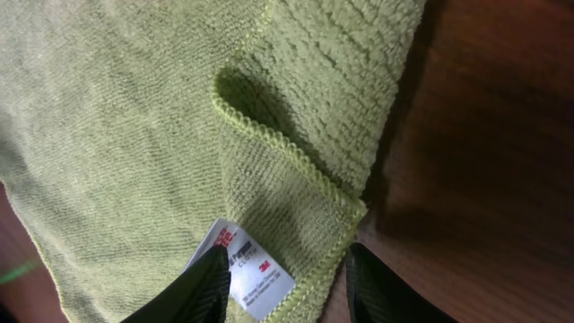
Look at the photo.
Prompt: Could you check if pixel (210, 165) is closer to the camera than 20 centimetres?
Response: Yep.

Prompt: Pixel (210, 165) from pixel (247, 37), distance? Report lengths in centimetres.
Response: The distance is about 5.6 centimetres.

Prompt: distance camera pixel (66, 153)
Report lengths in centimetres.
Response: 17.1 centimetres or so.

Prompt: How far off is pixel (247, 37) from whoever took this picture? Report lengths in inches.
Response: Estimated at 4.0 inches.

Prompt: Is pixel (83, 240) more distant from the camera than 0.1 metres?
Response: Yep.

